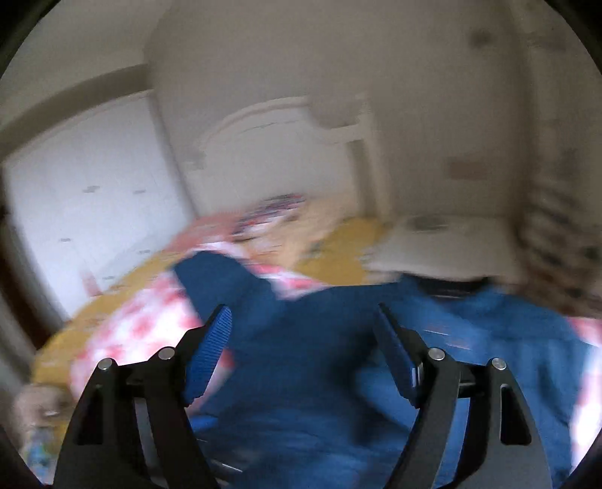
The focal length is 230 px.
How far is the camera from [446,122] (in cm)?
67.1

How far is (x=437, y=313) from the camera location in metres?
0.303

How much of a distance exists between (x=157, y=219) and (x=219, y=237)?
1181 mm

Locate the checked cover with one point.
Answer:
(143, 323)

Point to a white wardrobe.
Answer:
(87,203)

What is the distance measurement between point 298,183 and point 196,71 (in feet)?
3.891

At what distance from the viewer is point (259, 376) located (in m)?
0.303

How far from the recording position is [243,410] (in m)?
0.255

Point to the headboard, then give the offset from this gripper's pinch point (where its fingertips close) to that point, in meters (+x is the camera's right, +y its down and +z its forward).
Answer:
(285, 147), offset (-0.089, -0.556, 0.986)

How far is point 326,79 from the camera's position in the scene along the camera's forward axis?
2.709ft

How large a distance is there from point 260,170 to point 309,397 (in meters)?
1.245

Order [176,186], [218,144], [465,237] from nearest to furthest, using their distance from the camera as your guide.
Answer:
[465,237] < [218,144] < [176,186]

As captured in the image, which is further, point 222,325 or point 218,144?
point 218,144

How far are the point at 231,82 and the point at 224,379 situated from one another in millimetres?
1454

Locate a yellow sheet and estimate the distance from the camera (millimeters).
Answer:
[331, 252], 931 millimeters

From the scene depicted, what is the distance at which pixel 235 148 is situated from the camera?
1298 mm

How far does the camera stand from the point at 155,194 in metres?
1.864

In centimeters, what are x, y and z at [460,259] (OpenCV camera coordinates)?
(51.2, 3.8, 62.5)

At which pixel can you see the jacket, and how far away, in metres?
(338, 357), 0.311 metres

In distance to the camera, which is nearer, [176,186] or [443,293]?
[443,293]

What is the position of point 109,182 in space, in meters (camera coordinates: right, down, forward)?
(-1.720, -0.579, 1.465)

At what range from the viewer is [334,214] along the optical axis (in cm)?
110.7
